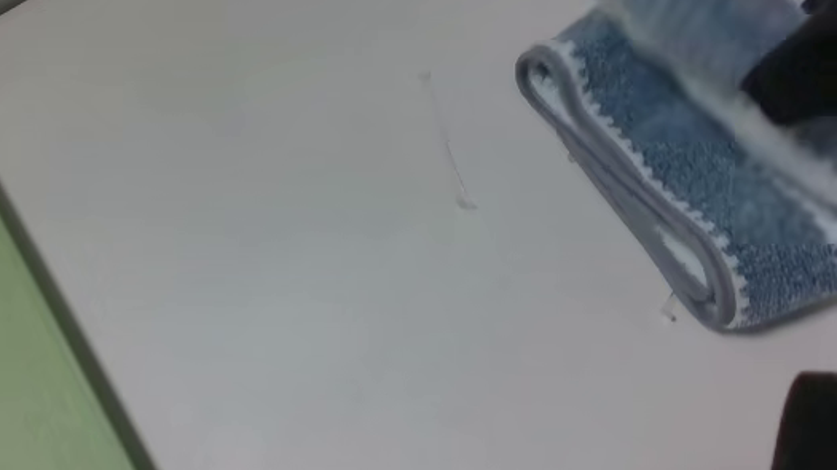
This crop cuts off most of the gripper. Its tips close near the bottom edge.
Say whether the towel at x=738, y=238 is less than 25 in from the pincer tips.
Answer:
Yes
